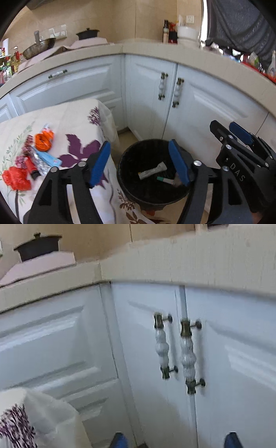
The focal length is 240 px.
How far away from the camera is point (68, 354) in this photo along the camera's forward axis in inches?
28.31

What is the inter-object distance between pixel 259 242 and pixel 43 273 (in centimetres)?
61.8

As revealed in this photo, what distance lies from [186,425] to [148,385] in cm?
18.6

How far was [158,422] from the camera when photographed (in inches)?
24.98

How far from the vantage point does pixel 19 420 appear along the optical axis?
1.033 feet

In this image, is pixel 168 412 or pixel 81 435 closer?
pixel 81 435

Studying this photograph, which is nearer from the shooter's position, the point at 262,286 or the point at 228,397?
the point at 262,286

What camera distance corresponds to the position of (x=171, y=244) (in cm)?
28.8

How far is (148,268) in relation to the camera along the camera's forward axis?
1.251 ft

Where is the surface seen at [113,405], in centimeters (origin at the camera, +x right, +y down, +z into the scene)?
(-8.9, 23.7, 81.7)

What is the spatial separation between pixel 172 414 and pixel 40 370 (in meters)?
0.42

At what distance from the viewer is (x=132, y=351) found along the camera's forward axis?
0.68 meters

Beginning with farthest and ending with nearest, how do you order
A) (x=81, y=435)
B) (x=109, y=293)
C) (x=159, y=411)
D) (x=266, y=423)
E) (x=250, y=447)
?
1. (x=109, y=293)
2. (x=159, y=411)
3. (x=81, y=435)
4. (x=250, y=447)
5. (x=266, y=423)

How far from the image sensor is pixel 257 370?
9.65 inches

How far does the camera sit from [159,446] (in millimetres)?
711

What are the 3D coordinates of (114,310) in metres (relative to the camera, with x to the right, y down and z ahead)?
(-0.073, -0.078, 0.737)

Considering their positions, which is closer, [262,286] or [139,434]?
[262,286]

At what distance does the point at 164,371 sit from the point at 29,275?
0.54 meters

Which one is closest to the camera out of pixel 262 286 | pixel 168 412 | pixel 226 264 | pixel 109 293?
pixel 262 286

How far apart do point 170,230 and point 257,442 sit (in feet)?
2.47

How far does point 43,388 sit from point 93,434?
0.26 meters

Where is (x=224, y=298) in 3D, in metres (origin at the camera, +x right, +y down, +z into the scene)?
(0.099, -0.045, 0.267)

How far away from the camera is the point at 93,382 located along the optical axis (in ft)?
2.52
